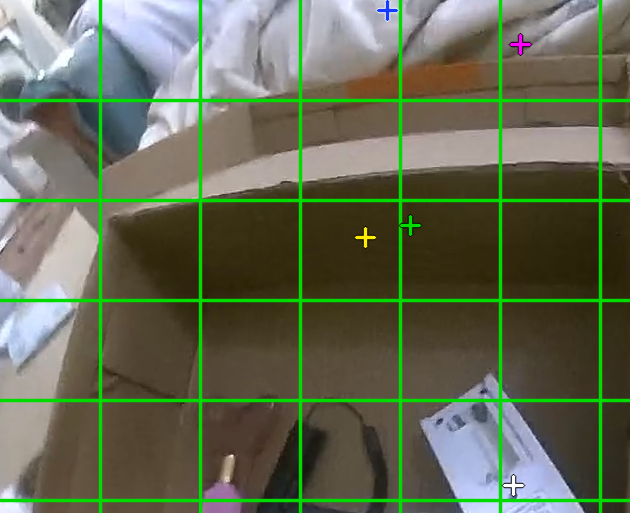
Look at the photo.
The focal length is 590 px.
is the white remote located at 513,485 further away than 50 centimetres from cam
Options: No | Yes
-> No
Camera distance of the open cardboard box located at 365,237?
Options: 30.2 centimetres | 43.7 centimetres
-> 30.2 centimetres
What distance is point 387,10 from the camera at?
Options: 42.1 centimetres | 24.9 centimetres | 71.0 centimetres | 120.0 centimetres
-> 42.1 centimetres
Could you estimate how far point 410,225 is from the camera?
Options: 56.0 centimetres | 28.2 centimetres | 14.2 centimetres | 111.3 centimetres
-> 28.2 centimetres
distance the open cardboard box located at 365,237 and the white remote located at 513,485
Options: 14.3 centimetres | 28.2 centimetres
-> 14.3 centimetres
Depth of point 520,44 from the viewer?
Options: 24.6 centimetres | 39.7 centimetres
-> 39.7 centimetres
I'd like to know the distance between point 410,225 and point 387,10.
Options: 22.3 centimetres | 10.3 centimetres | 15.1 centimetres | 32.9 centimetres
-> 22.3 centimetres
